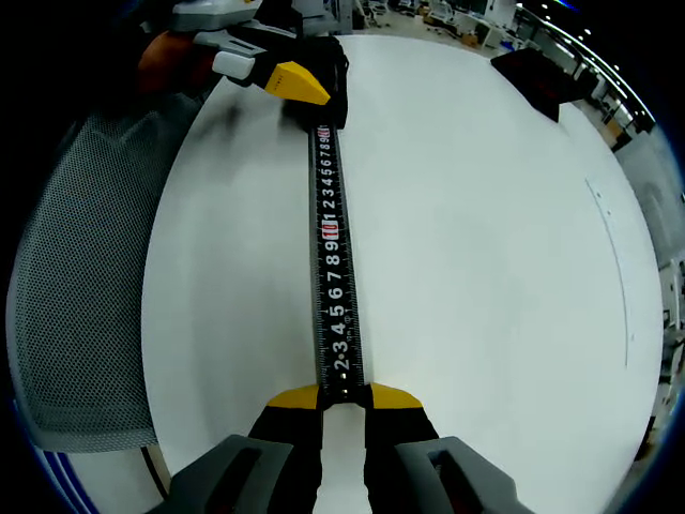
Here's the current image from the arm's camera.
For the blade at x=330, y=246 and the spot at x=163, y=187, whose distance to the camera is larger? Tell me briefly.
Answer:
Probably the spot at x=163, y=187.
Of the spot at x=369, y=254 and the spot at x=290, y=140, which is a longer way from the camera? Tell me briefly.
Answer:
The spot at x=290, y=140, I'd say.
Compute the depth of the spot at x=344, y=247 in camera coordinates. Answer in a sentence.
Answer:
It's about 129 millimetres away.
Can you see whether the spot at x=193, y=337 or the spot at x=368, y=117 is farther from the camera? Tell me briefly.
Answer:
Farther: the spot at x=368, y=117
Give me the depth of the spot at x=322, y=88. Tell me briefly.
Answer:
Somewhere near 130 millimetres.
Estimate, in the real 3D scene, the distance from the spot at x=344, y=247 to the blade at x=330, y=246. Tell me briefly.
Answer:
Just about 8 millimetres.
